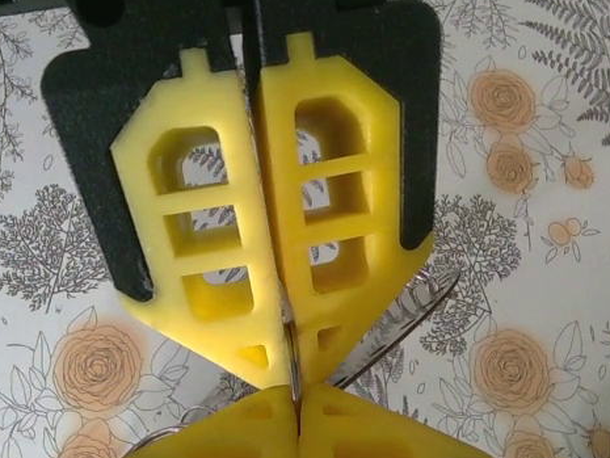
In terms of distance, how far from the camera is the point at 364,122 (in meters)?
0.078

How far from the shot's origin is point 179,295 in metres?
0.083

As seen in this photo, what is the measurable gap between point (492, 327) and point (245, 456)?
21.2cm

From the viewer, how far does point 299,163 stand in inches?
3.06

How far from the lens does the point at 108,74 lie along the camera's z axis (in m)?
0.068

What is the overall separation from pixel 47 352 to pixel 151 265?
0.179 m

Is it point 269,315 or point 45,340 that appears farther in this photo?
point 45,340

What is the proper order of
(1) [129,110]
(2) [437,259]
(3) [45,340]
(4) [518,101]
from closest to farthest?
(1) [129,110]
(3) [45,340]
(2) [437,259]
(4) [518,101]

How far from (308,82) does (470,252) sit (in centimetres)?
21.3

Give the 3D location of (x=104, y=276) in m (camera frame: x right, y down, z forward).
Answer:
(-0.094, 0.022, 0.238)

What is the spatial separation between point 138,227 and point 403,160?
4.2 centimetres

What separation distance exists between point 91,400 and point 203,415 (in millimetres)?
50

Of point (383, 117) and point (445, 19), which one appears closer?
point (383, 117)

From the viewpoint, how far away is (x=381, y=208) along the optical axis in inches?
3.31

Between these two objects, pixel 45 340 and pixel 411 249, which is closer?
pixel 411 249

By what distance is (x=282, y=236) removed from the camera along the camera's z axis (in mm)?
82

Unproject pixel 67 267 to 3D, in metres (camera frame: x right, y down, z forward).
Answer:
(-0.111, 0.018, 0.237)

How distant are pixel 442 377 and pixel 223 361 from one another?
0.182 m

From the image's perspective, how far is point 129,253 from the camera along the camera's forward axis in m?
0.079

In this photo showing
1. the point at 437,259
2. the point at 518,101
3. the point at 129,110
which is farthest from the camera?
the point at 518,101

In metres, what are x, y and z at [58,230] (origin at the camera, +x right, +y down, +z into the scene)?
(-0.118, 0.001, 0.240)

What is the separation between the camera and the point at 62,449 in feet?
0.714

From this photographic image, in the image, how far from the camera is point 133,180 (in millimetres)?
74
